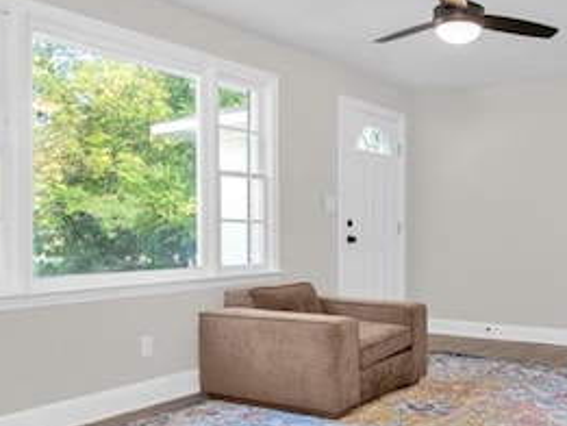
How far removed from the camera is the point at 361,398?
3871 mm

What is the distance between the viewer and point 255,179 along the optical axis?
5016 mm

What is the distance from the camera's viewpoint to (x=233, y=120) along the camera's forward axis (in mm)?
4888

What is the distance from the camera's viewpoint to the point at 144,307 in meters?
4.20

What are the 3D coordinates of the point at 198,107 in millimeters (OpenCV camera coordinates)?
(-527, -688, 4595)

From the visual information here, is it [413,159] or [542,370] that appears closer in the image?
[542,370]

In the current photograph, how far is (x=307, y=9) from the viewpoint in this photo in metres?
4.40

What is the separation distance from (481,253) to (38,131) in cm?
421

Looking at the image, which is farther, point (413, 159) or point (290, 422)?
point (413, 159)

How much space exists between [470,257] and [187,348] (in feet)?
10.6

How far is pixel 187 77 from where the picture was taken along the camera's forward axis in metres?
4.58

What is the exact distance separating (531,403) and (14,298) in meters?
2.87

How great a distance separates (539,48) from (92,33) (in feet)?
10.5

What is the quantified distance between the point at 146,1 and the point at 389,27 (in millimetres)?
1609

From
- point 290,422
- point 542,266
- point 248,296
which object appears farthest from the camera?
point 542,266

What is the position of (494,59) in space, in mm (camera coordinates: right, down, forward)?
(1750, -1265, 5442)

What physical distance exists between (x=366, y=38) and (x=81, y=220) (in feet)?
7.84

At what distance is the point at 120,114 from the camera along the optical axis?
420cm

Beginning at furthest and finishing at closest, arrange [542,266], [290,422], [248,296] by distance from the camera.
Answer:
[542,266], [248,296], [290,422]

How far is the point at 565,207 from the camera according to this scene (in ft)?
19.3

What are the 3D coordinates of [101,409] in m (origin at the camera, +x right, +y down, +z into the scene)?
(-0.98, 1.09, 3.91)

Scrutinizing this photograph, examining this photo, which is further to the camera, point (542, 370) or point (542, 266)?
point (542, 266)

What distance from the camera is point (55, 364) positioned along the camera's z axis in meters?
3.75
